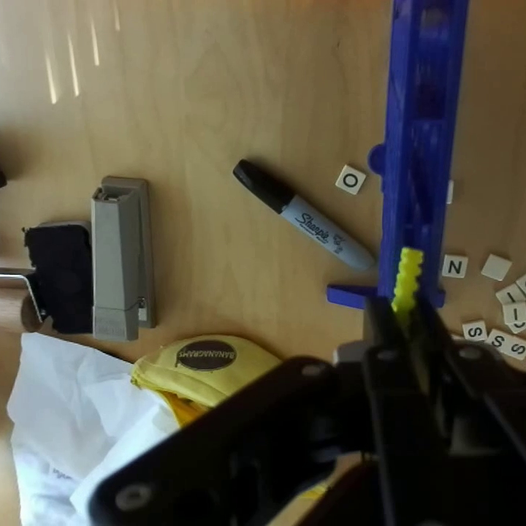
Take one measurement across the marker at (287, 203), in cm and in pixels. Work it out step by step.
True size ~ 13.5 cm
Endpoints: (237, 164), (368, 267)
Apparent size = sqrt((368 - 237)**2 + (267 - 164)**2) = 167 px
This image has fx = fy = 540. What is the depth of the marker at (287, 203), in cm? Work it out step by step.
Distance from the camera = focal length * true size / apparent size = 540 * 13.5 / 167 = 43.7 cm
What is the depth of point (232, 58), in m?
0.397
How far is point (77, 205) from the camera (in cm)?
45.4
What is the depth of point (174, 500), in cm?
8.3
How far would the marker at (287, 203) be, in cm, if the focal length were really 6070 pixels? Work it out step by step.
Distance from the camera = focal length * true size / apparent size = 6070 * 13.5 / 167 = 490.7 cm
